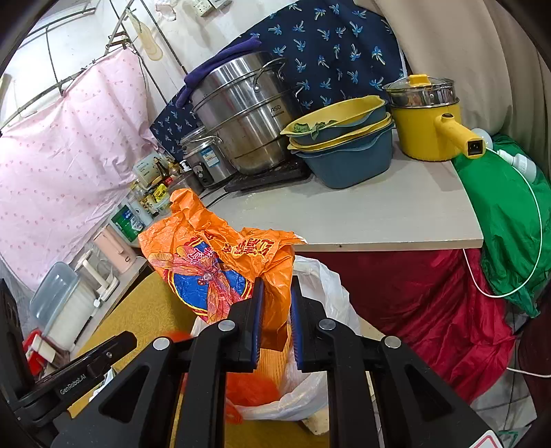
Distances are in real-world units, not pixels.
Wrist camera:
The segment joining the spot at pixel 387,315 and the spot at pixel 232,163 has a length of 68 centimeters.
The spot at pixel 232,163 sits 61 centimeters from the camera.
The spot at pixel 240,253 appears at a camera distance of 13 centimeters.
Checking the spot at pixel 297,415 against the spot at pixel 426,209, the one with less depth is the spot at pixel 297,415.
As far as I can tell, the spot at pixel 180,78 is 89 centimeters from the camera.
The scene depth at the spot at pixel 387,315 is 58 centimeters.
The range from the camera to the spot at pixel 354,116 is 30 centimeters.
